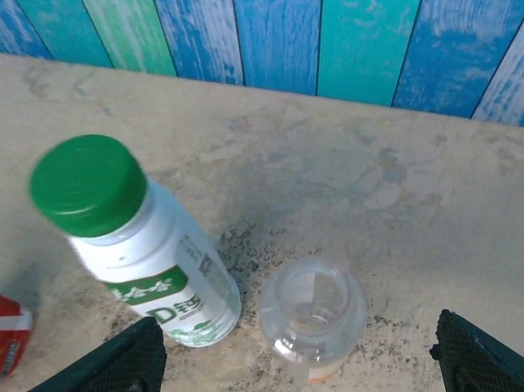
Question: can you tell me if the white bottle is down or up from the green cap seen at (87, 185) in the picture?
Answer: down

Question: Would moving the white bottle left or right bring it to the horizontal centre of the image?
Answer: right

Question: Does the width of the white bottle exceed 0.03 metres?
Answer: yes

